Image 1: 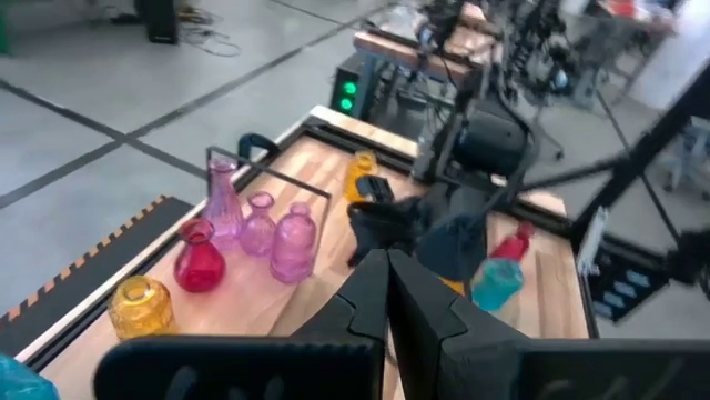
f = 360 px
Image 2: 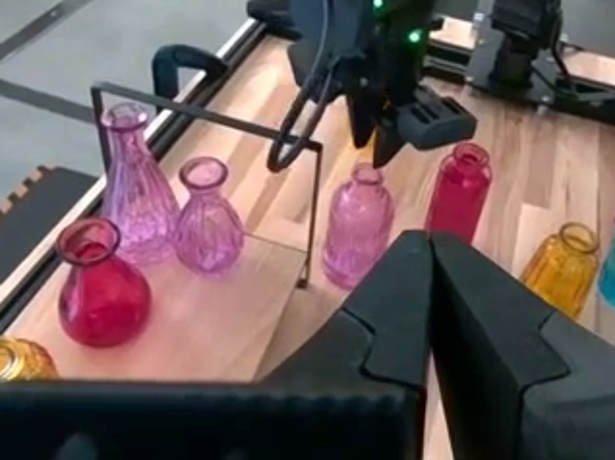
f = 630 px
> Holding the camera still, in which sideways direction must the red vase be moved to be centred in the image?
right
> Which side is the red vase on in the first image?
left
